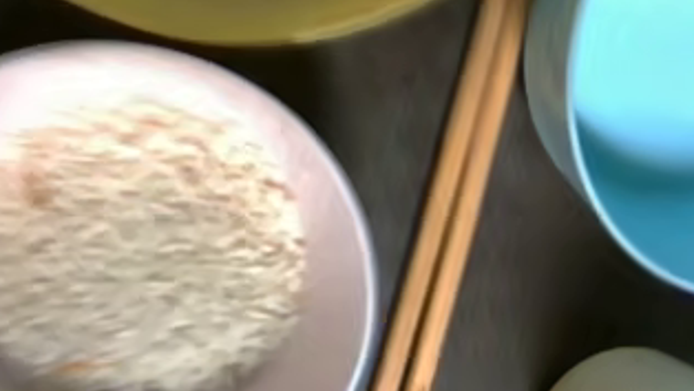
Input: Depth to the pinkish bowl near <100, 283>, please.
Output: Around 19.4 centimeters.
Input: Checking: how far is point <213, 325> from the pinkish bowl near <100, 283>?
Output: Around 3.5 centimeters.
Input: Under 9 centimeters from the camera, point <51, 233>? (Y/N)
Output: N.
